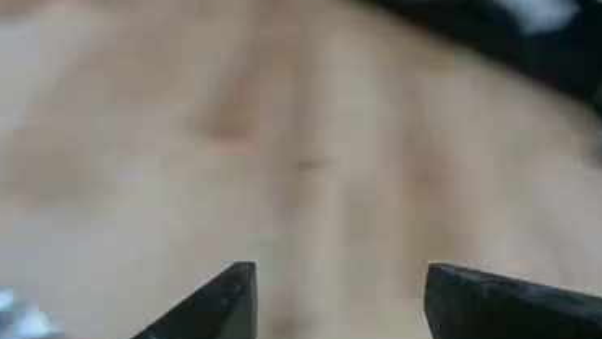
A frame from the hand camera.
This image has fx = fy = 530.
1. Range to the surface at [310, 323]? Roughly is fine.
0.21 metres.
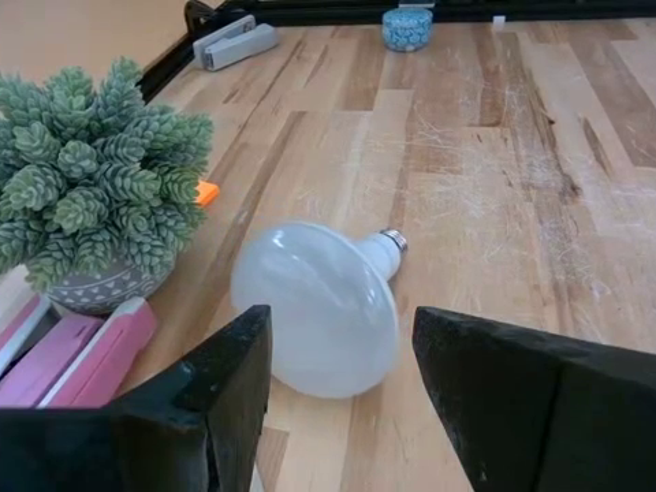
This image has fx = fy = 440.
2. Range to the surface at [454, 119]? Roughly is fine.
0.45 metres.
